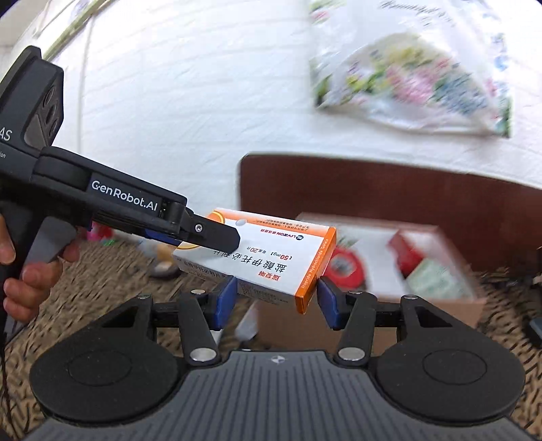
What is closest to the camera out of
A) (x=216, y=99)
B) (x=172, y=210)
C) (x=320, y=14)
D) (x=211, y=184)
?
(x=172, y=210)

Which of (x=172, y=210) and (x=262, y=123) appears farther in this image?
(x=262, y=123)

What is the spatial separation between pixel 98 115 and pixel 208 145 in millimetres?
474

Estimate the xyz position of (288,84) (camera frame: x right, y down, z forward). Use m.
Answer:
(0.022, -0.290, 0.489)

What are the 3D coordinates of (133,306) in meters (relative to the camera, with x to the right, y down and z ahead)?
(-0.052, 0.031, 0.077)

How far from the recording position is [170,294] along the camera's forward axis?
0.436 metres

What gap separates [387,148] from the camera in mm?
477

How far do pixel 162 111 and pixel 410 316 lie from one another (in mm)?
696

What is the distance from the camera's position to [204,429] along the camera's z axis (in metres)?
0.033

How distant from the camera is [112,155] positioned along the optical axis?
66.3cm

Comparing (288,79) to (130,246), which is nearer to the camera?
(288,79)

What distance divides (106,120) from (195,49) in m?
0.388

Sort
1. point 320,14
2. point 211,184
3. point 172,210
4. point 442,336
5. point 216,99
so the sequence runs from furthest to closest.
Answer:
point 211,184, point 216,99, point 320,14, point 172,210, point 442,336

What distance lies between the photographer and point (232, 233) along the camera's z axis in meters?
0.156

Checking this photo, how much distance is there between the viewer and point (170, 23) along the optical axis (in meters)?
0.499

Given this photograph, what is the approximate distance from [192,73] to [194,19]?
0.169 meters

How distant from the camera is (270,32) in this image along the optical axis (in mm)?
459

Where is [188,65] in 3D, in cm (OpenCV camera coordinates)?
(-22.9, -38.9, 52.7)

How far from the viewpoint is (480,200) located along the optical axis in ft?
1.370

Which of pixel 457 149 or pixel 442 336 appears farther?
pixel 457 149

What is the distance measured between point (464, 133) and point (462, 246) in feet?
0.808

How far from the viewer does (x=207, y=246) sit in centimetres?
14.7

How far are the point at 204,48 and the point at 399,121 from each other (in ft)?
1.600
